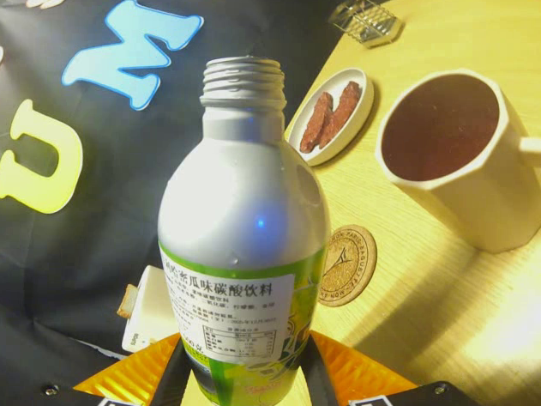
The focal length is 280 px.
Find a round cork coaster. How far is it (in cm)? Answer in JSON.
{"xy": [351, 247], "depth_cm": 25.9}
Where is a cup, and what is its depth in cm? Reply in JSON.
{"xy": [462, 157], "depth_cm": 14.4}
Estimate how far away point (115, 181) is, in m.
0.64
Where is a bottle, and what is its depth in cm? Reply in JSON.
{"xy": [244, 221], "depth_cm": 7.6}
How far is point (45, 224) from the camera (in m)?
0.63
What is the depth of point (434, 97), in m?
0.12
